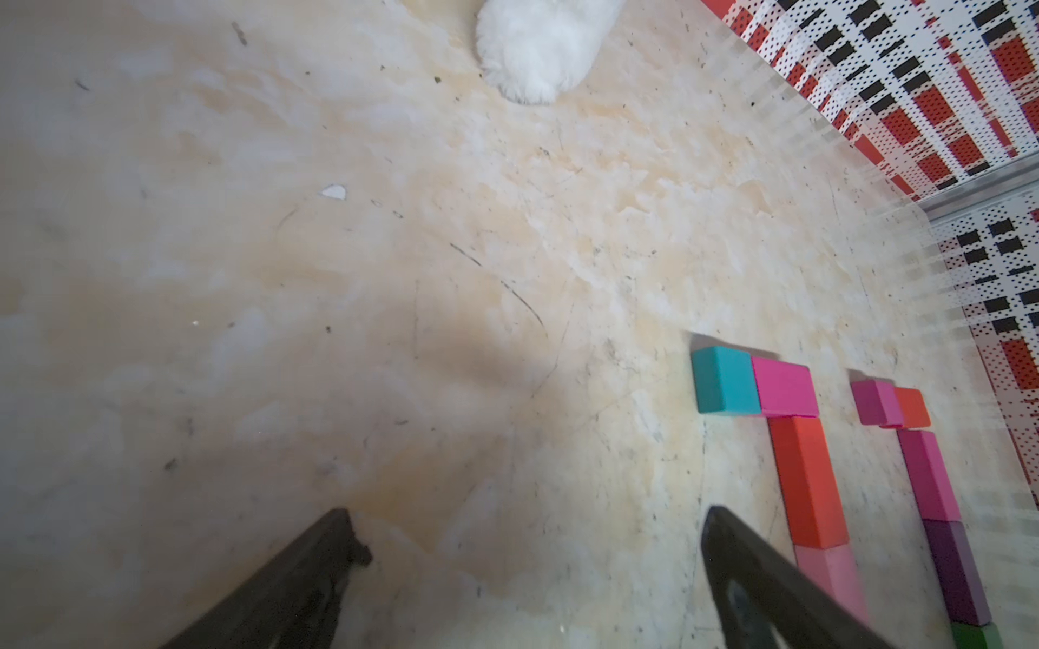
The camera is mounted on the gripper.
Can you estimate how wide the teal block at (723, 370) actually is? (Unit: inches) Digits only. 1.2
the red-orange block at (817, 523) how wide
(Unit: inches) Digits only. 1.2
Give me the depth of the red-orange block at (817, 523). (Unit: inches) Digits only. 7.2
Find the distance between the red-orange block at (817, 523) and the magenta block at (784, 386). (Unit: inches) Digits only. 2.5
